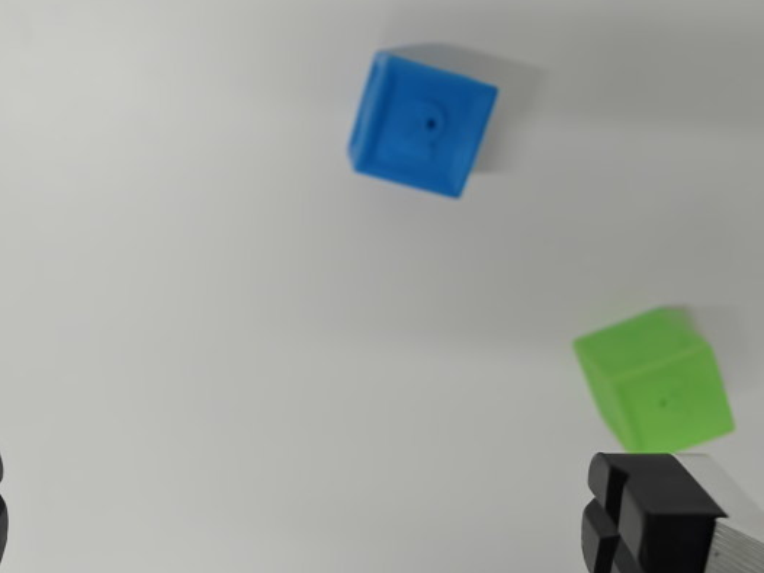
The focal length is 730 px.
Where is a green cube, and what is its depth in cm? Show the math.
Pixel: (655, 380)
Opposite edges: (597, 407), (714, 360)
Size in the image = √((714 - 597)² + (407 - 360)²) = 126 px
Actual size ≈ 6.8 cm
Distance = focal length · actual size / size in the image = 730 · 6.8 / 126 = 39.4 cm
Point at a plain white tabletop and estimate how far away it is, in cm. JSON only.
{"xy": [125, 214], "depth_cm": 40.8}
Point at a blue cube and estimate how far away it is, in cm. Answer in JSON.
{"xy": [421, 121], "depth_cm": 34.3}
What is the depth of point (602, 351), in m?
0.40
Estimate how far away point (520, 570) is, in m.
0.47
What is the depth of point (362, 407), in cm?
44.2
